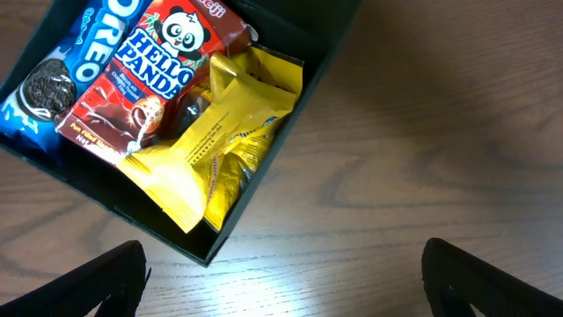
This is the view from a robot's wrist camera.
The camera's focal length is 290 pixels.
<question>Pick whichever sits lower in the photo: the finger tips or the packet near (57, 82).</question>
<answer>The finger tips.</answer>
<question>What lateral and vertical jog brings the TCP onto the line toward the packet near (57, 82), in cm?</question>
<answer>15.7cm to the left, 3.6cm up.</answer>
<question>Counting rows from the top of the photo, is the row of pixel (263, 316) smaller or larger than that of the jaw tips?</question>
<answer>Larger.</answer>
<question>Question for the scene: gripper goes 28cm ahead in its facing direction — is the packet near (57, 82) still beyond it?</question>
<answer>No.</answer>
